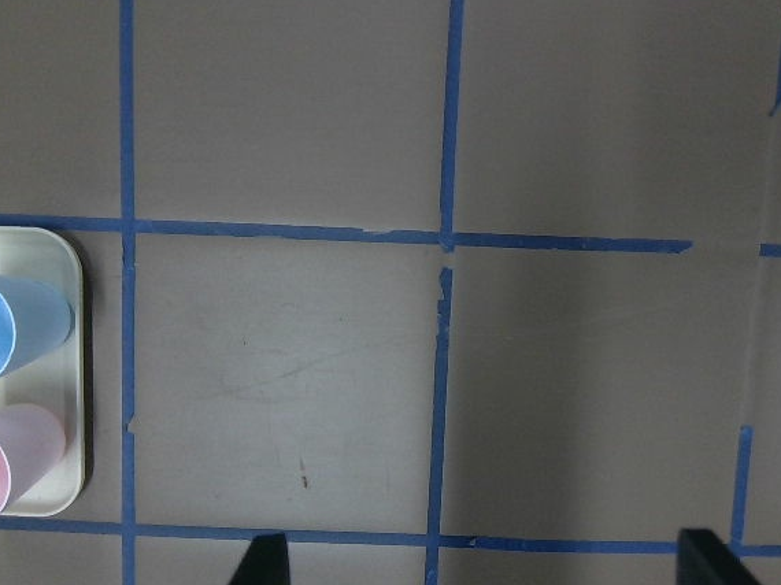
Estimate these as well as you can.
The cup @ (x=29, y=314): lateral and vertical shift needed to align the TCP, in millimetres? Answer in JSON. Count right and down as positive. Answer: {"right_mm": -283, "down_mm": -28}
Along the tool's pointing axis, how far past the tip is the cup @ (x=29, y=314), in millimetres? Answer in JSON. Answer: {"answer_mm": 268}
